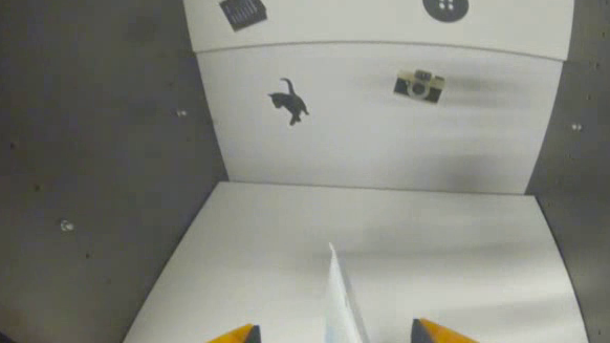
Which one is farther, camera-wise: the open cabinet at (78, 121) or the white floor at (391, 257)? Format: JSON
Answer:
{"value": "white floor"}
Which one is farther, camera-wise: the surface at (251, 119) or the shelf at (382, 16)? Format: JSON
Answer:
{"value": "surface at (251, 119)"}
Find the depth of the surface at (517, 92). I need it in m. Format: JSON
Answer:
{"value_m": 0.258}
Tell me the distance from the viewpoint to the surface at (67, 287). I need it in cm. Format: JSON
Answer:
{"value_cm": 16.9}
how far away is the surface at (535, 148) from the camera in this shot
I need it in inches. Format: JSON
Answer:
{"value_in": 11.2}
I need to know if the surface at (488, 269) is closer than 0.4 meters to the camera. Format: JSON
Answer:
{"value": true}
